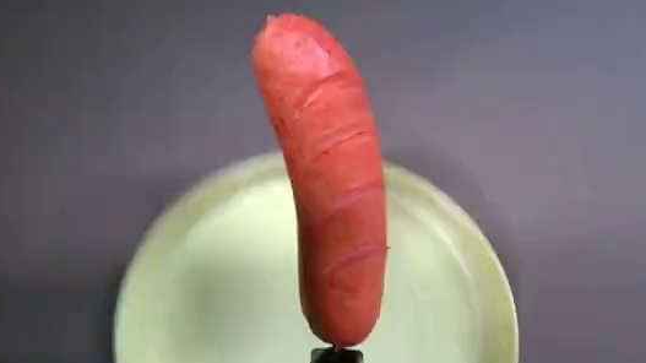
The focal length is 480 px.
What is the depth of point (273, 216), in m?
0.221
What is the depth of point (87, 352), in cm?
23.5
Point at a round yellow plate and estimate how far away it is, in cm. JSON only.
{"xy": [212, 336], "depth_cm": 23.0}
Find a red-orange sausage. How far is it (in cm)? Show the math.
Position in the image: (314, 91)
Edges: (298, 16), (363, 338)
Size in pixels = sqrt((363 - 298)**2 + (338 - 16)**2) = 328 px
Real size ~ 8.6 cm
Distance from the camera = focal length * real size / size in pixels = 480 * 8.6 / 328 = 12.6 cm
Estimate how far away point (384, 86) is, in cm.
21.6
